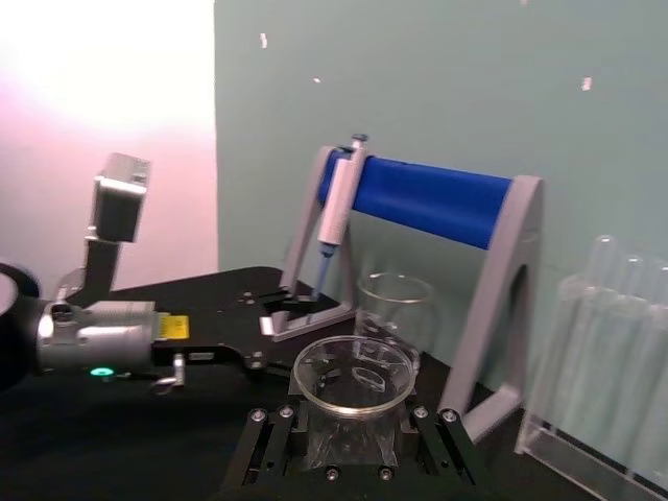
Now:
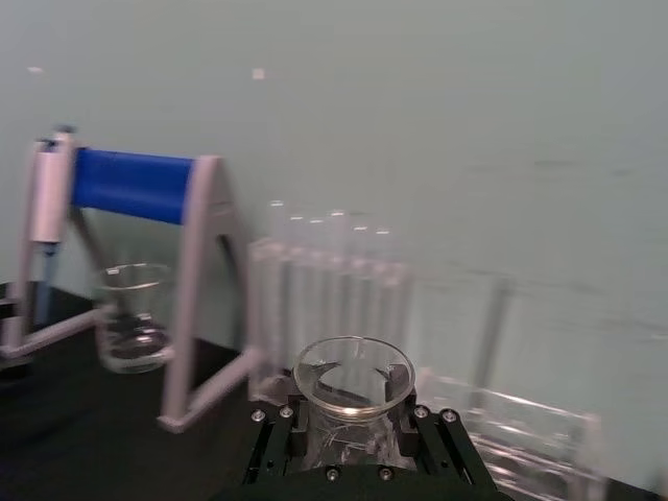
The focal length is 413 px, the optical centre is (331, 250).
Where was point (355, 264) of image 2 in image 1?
out of view
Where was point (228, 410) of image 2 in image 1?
[491, 458]
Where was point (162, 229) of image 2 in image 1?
[418, 242]
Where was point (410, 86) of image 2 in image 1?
out of view
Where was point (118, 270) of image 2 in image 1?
[377, 278]
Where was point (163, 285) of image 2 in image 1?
[422, 303]
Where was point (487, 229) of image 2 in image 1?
out of view
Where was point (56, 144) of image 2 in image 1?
[352, 152]
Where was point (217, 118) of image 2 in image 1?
[517, 133]
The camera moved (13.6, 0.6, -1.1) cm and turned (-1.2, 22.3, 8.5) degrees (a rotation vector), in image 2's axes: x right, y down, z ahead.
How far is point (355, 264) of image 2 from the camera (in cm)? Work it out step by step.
Same point in image 1: out of view, so can't triangulate
Depth by eye ≈ 40.1 cm
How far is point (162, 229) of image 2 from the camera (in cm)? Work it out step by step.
Same point in image 1: (418, 242)
Lens distortion: small
With the camera's turn undone = (418, 242) rotated by (1.2, -22.3, -8.5) degrees = (253, 233)
Parallax in x = 253 - 162 = 91 px
Pixels from centre = 253 - 331 = -78 px
Depth = (focal length × move right - pixels from centre × move ahead) / parallax = (413 × 13.6 - (-78) × (-1.1)) / 91 = (5616.8 - 85.8) / 91 = 5531 / 91 = 60.8 cm
